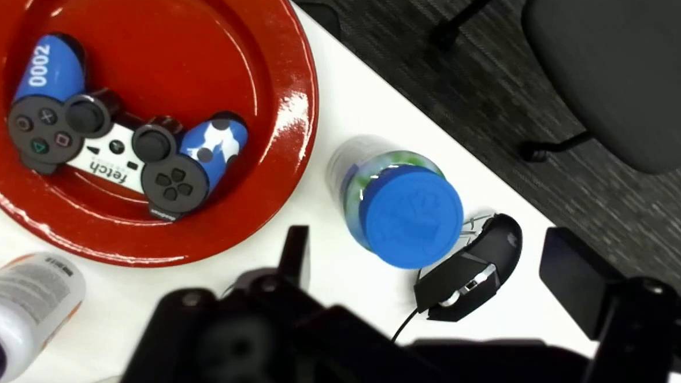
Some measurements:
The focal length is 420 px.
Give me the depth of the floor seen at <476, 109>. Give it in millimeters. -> 1187
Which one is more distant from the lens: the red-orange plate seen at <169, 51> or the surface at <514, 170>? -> surface at <514, 170>
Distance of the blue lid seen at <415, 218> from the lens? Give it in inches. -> 9.6
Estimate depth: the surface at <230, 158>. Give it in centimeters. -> 31.7
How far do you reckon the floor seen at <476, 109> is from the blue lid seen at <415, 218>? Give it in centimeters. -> 103.0
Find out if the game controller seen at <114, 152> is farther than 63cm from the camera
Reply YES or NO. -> NO
